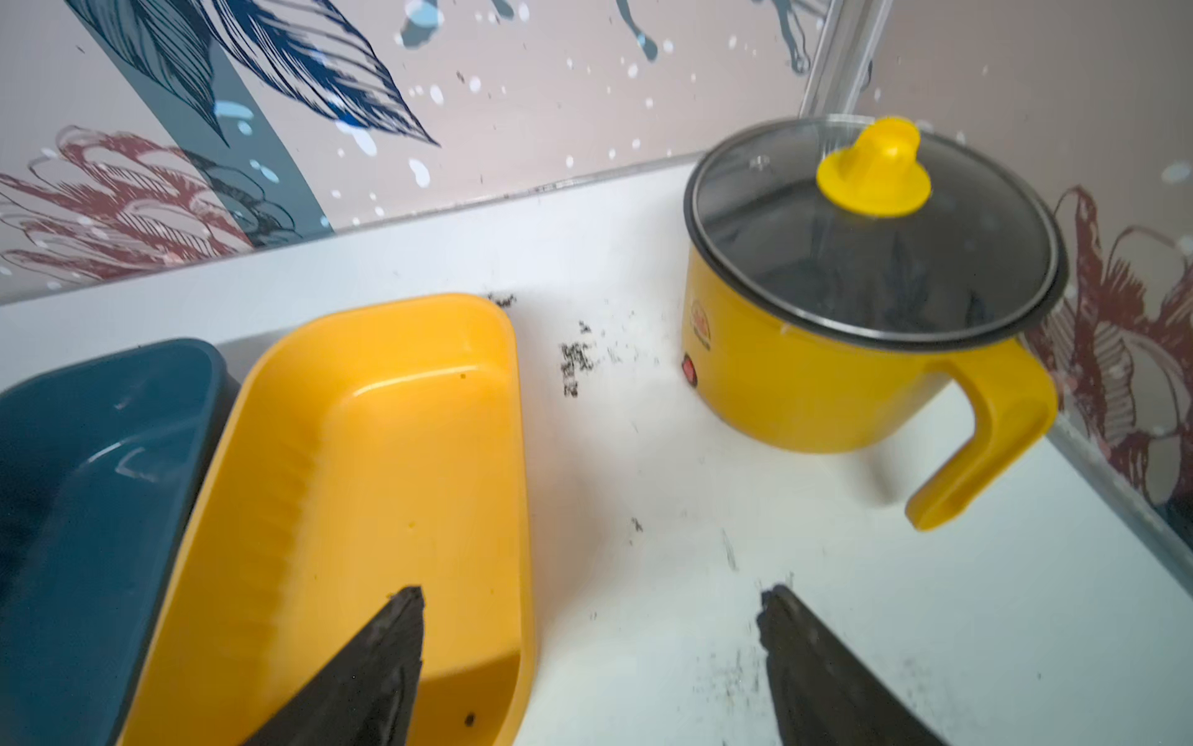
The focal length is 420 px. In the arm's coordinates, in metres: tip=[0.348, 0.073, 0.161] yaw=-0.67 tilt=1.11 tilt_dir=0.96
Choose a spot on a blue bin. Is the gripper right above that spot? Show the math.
Blue bin: pixel (109, 428)
Where the gripper would land: (623, 661)
Error right in the picture ≈ -0.355 m
Error up in the picture ≈ 0.123 m
Picture right, in the arm's axes = (cos(yaw), sin(yaw)) = (cos(-0.67), sin(-0.67)) = (0.784, -0.621)
Picture up, in the arm's axes = (-sin(yaw), cos(yaw)) = (0.621, 0.784)
Move = error right · picture right + error up · picture up = -0.355 · (0.784, -0.621) + 0.123 · (0.621, 0.784) = (-0.202, 0.317) m
Goal = tip + move = (0.348, 0.073) + (-0.202, 0.317) = (0.146, 0.390) m
Length of the move = √((-0.202)² + 0.317²) = 0.376 m
Lined up (within 0.02 m)? 0.376 ≥ 0.02, so no
